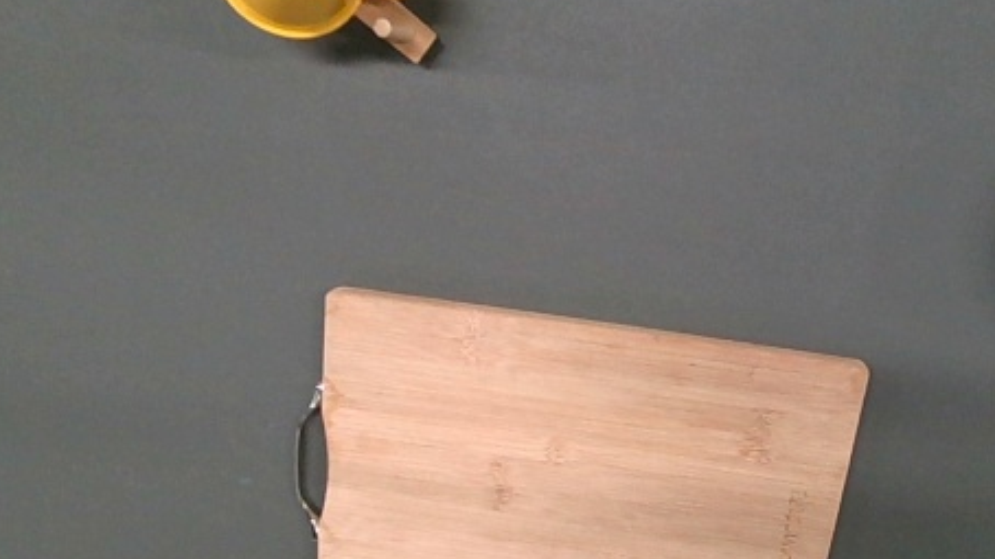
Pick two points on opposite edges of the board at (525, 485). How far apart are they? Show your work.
Physical size: about 32.3 cm
Opposite edges: (330, 457), (831, 531)
Size in pixels = sqrt((831 - 330)^2 + (531 - 457)^2) = 506 px
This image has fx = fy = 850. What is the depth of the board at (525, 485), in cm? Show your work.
Depth = focal length * physical size / size in pixels = 850 * 32.3 / 506 = 54.3 cm
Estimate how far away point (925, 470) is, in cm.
53.2
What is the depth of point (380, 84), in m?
0.491
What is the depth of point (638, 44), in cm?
47.6
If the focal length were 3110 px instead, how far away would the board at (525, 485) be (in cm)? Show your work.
Depth = focal length * physical size / size in pixels = 3110 * 32.3 / 506 = 198.5 cm
